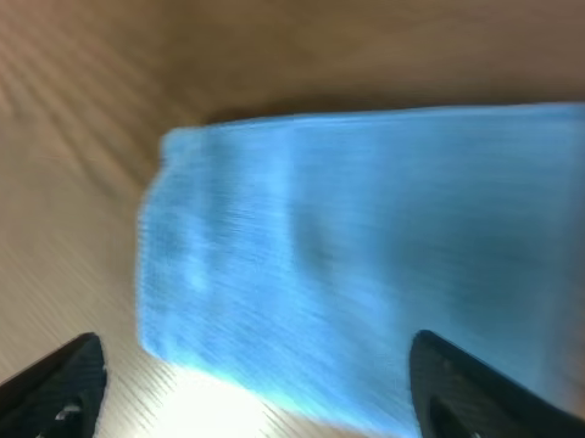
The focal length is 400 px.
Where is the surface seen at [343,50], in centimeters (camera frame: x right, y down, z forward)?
(2.2, -7.5, 17.8)

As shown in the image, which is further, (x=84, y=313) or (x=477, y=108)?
(x=84, y=313)

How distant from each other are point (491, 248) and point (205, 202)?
121mm

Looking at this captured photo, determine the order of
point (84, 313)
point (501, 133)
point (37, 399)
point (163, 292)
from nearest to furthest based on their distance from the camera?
point (37, 399) < point (501, 133) < point (163, 292) < point (84, 313)

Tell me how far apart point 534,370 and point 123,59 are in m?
0.24

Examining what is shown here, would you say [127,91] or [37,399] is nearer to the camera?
[37,399]

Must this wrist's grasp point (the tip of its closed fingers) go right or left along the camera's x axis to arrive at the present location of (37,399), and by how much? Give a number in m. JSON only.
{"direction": "left", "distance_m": 0.033}

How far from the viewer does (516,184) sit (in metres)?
0.15

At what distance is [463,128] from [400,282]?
0.07 metres

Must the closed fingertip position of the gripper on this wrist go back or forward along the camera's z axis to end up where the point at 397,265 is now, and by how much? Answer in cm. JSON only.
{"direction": "forward", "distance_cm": 7.0}

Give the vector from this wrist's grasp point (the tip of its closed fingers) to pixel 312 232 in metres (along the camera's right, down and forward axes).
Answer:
(0.018, -0.028, 0.078)

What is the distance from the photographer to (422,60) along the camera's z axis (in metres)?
0.17

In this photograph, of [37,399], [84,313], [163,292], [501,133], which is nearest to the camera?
[37,399]

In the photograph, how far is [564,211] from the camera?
0.15 metres

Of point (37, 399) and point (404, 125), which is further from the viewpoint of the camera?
point (404, 125)

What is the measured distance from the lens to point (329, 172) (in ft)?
0.56

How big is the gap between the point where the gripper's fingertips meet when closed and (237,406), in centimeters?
11.5

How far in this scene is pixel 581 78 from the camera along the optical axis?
0.16 meters

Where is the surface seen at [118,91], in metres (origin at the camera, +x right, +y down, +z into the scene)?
(-0.097, -0.071, 0.211)

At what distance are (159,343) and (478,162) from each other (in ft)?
0.55

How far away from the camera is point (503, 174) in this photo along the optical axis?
0.511 ft

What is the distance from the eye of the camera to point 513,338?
6.18 inches

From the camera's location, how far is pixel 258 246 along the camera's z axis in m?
0.18

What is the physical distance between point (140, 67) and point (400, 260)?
16.6cm

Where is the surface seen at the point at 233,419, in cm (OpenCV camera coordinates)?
(-2.9, 9.9, 19.3)

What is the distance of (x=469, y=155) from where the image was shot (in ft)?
0.52

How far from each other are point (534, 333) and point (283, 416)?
0.363 ft
